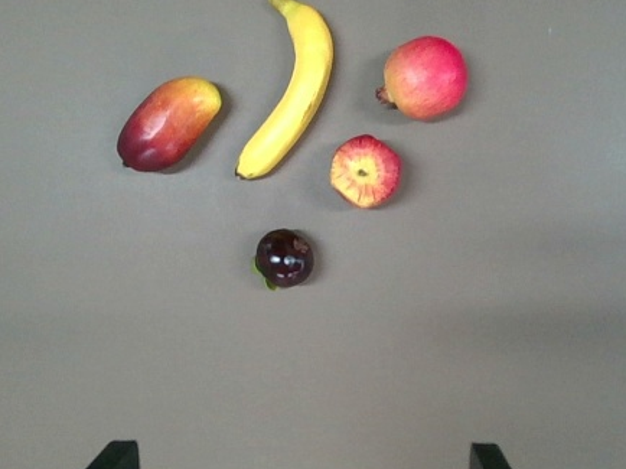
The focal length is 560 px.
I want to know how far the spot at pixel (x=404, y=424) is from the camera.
about 23.9 in
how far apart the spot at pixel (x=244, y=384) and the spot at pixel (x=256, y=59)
about 14.0 in
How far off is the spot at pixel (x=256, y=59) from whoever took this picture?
about 23.7 in
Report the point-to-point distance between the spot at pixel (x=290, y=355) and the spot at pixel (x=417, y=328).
about 5.7 in
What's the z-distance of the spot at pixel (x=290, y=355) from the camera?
about 24.4 in
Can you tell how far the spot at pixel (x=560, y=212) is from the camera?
about 22.3 in
